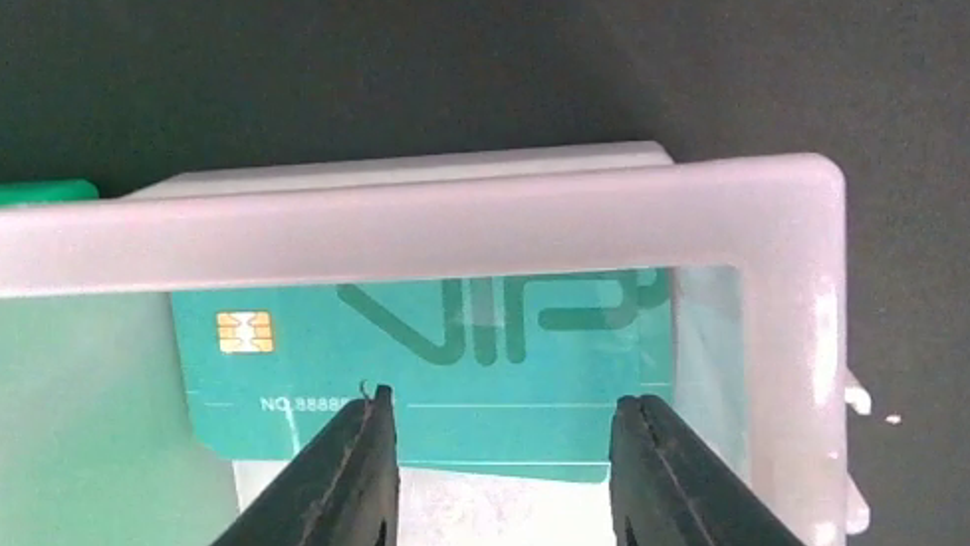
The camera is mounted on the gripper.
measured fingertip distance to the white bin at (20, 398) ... 7.2 cm
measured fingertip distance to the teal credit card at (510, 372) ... 5.3 cm
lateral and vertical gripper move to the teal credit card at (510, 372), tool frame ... right: 0.2 cm / down: 2.8 cm
